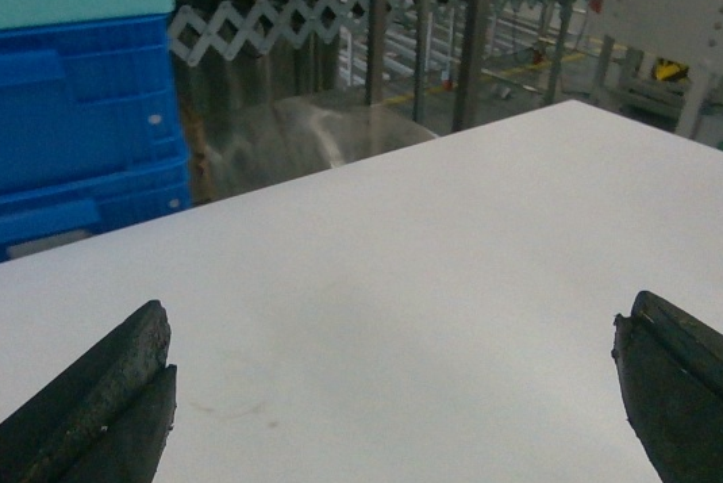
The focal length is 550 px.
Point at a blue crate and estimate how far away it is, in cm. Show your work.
Position in the image: (31, 107)
Edge pixels: (23, 28), (46, 184)
Apparent size = sqrt((46 - 23)^2 + (184 - 28)^2) = 158 px
True size: about 15.8 cm
Distance = focal length * true size / apparent size = 550 * 15.8 / 158 = 55.0 cm
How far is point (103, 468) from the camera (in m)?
0.08
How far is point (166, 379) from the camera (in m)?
0.10
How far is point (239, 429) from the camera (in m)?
0.38
